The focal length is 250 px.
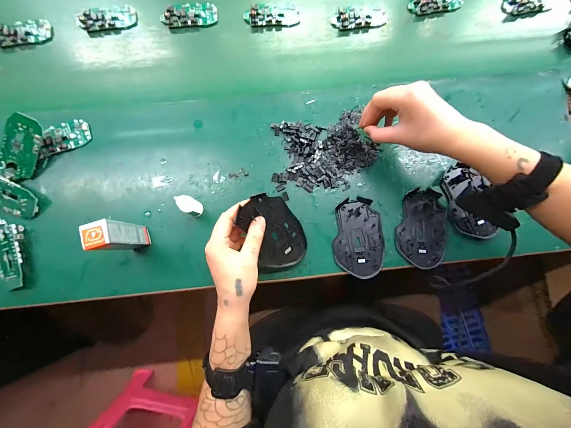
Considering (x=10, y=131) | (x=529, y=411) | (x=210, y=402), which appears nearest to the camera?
(x=529, y=411)

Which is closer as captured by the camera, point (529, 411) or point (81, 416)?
point (529, 411)

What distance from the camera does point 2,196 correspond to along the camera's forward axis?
0.364m

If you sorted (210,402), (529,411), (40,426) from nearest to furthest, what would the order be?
(529,411)
(210,402)
(40,426)

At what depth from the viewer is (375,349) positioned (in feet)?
1.085

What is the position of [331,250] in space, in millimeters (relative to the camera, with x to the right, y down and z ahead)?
(68, 55, 367)

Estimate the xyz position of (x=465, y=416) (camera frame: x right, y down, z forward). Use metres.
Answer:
(0.164, 0.183, 0.223)

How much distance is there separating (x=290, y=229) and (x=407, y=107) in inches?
8.11

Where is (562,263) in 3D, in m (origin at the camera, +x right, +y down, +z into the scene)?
(0.486, 0.087, 0.432)

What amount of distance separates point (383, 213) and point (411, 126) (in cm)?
13.4

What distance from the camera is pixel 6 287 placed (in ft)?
1.173

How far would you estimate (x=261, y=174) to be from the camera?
1.270 ft

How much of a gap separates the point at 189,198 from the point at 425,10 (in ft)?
1.721

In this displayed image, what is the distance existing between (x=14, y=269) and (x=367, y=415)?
19.26 inches

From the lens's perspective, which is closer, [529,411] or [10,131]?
[529,411]

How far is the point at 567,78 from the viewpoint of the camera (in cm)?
42.1

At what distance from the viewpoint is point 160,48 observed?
0.427 meters

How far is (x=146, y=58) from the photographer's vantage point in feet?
1.388

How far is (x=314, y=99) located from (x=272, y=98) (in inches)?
2.71

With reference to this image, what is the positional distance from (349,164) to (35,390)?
1235mm

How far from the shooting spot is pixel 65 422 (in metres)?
0.917

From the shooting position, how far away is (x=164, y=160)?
0.384 m

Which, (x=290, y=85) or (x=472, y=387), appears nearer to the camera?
(x=472, y=387)
